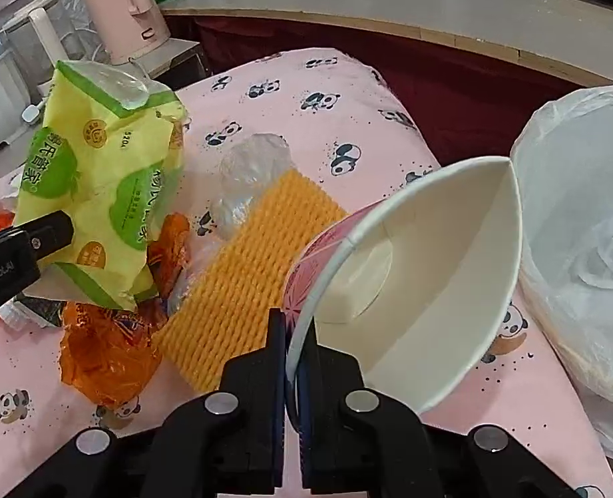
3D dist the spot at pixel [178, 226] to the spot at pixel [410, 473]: 9.2 in
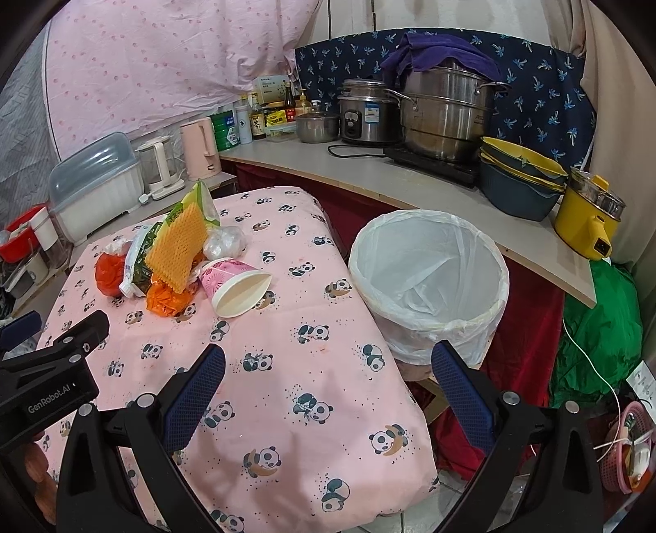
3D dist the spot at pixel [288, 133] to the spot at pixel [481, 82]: 33.2 in
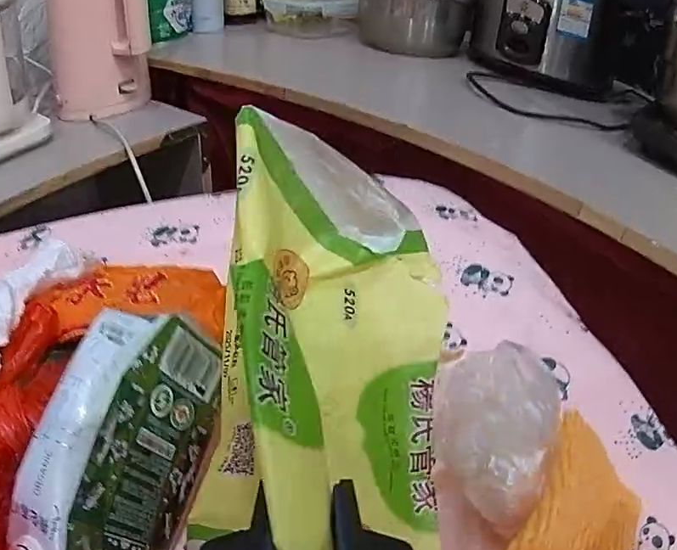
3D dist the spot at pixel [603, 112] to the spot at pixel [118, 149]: 26.0 in
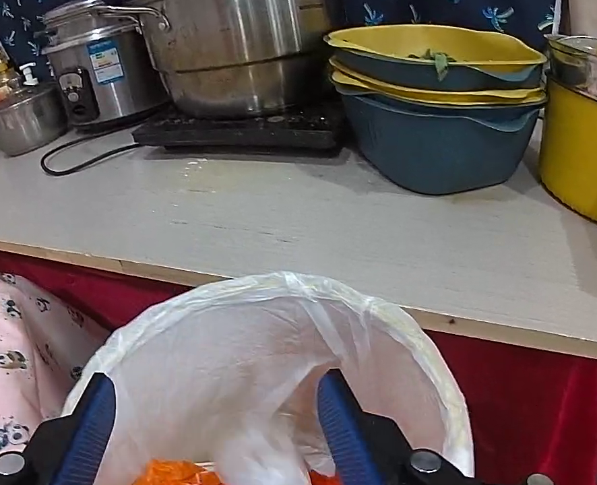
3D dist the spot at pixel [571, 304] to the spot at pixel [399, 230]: 6.3 in
